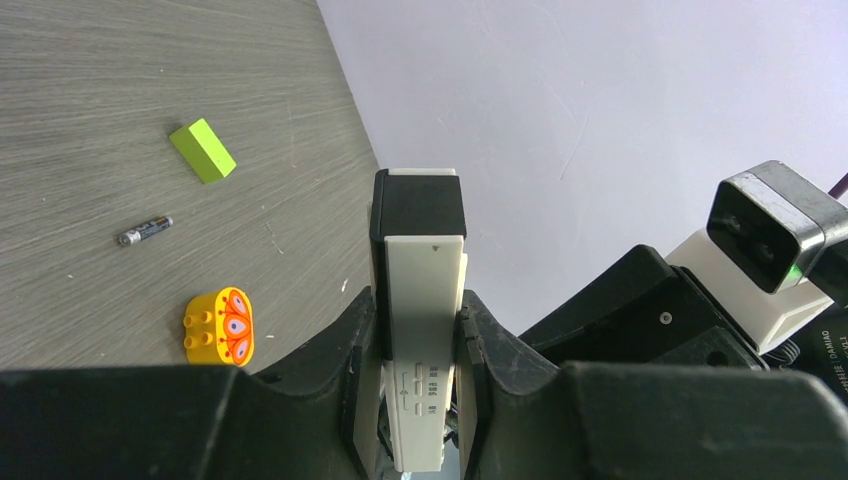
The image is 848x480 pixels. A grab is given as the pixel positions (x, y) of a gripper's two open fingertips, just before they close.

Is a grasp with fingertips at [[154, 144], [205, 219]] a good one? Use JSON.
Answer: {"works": false, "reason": "misses"}

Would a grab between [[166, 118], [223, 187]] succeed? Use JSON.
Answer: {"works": true}

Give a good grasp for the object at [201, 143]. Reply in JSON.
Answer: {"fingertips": [[182, 111], [214, 198]]}

